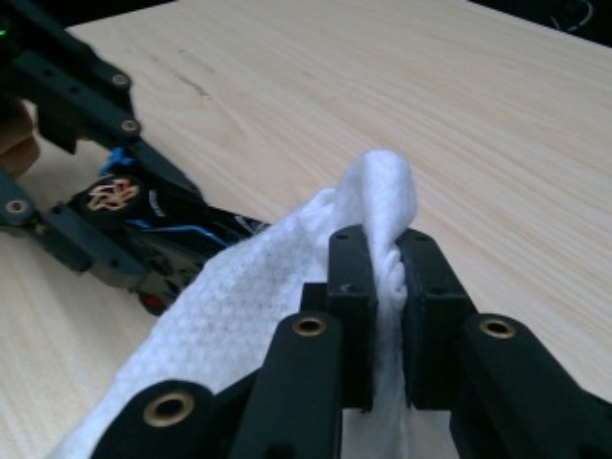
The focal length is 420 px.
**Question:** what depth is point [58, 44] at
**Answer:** Point [58, 44] sits about 17.5 centimeters away.

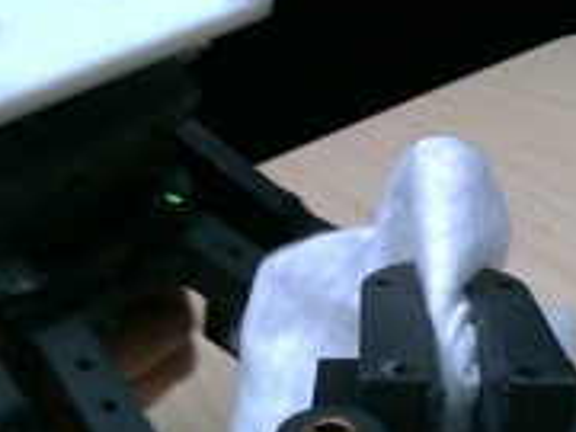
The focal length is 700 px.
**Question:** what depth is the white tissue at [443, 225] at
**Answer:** The white tissue at [443, 225] sits about 11.0 centimeters away.

